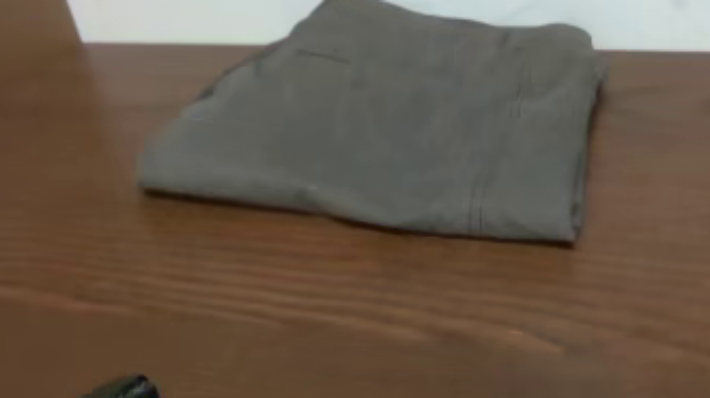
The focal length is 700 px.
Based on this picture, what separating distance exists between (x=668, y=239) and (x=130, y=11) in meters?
0.561

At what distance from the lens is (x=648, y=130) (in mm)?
456

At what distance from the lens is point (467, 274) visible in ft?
1.210

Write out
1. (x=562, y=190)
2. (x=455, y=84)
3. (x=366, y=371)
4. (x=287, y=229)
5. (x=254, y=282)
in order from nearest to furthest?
1. (x=366, y=371)
2. (x=562, y=190)
3. (x=254, y=282)
4. (x=287, y=229)
5. (x=455, y=84)

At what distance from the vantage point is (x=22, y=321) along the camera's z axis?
40.2cm

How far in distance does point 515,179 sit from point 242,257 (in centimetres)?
16.1

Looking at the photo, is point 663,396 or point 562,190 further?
point 562,190

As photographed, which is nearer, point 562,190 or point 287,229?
point 562,190

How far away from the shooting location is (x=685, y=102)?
47.9 cm

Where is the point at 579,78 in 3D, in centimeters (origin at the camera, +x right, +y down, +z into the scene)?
(15.5, -8.3, 46.1)

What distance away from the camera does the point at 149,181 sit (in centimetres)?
46.3

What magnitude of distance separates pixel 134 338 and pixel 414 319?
139 mm

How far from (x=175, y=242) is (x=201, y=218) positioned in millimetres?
23

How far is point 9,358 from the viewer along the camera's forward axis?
38.2cm

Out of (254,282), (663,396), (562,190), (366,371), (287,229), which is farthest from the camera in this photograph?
(287,229)

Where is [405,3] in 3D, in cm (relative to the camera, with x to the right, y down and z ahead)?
(4.6, -17.2, 61.0)

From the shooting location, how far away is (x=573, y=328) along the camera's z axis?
1.063ft

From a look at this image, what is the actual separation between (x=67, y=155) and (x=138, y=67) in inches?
6.04

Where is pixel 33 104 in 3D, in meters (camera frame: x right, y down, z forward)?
(-0.263, -0.081, 0.642)

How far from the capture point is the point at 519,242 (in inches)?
15.05

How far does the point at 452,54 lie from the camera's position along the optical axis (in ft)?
1.725

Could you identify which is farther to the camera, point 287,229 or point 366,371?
point 287,229

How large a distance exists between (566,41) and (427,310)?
0.272 meters
